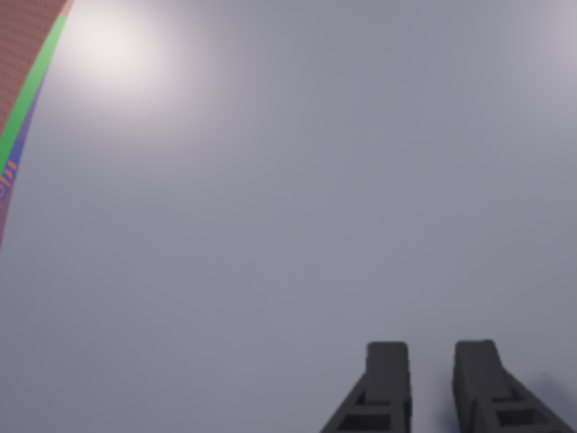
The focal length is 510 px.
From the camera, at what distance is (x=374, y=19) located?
0.132m

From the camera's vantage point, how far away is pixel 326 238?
128 millimetres

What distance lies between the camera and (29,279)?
0.554 ft

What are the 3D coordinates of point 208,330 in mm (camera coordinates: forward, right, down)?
(137, -22, 30)

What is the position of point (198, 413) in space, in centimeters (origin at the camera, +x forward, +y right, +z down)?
(13.5, -2.7, 5.4)

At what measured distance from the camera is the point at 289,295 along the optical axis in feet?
0.424

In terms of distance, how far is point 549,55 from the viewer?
0.112 meters

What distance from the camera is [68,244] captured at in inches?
6.40

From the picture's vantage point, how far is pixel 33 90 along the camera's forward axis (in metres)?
0.185

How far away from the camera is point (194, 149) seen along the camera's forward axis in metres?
0.147

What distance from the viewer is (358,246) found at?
124mm

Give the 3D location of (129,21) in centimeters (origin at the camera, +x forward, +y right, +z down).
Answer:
(16.8, -5.8, -6.8)
